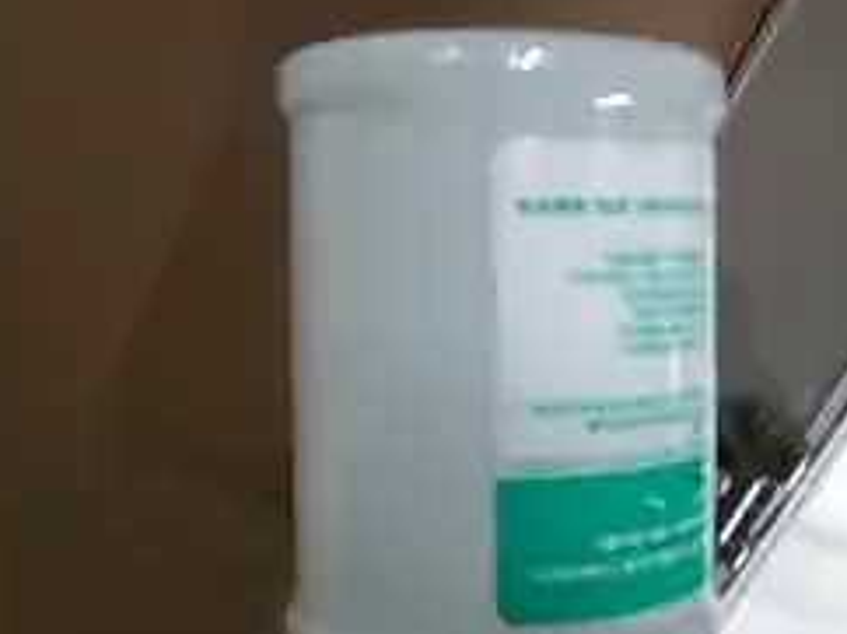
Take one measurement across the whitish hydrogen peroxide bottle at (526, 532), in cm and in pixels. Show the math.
Real span ≈ 4.0 cm
Opposite edges: (299, 532), (708, 532)
Span in the image = 708 - 299 = 409 px
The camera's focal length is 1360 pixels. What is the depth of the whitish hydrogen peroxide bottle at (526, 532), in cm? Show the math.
Depth = focal length · real span / span in the image = 1360 · 4.0 / 409 = 13.3 cm
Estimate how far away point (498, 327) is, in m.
0.12
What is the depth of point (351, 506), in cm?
12.7
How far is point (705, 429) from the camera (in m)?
0.14
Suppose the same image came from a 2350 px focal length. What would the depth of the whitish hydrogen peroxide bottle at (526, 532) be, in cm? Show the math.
Depth = focal length · real span / span in the image = 2350 · 4.0 / 409 = 23.0 cm
